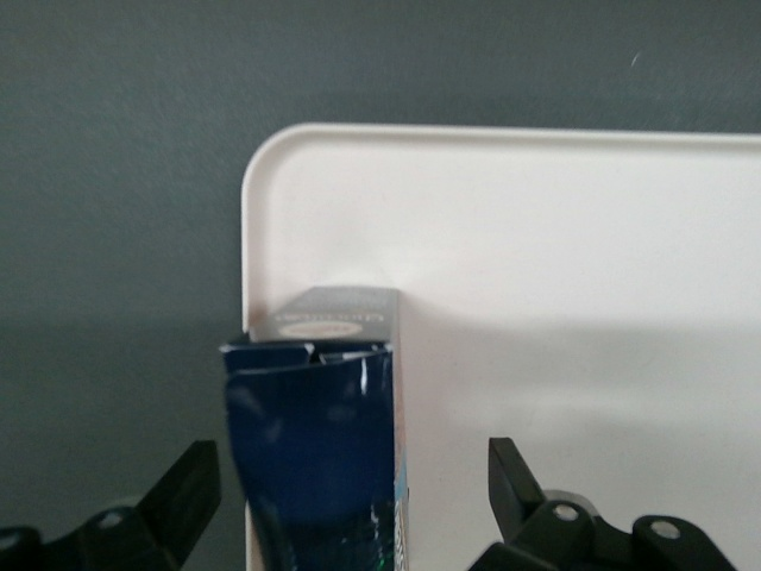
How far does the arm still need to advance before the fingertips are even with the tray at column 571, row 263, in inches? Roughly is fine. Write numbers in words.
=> two inches
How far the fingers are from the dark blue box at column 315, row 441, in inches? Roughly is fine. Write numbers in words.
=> two inches
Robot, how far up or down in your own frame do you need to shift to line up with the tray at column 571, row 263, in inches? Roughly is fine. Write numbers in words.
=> two inches up
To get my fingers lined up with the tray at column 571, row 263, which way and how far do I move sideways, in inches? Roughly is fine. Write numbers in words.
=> four inches to the right
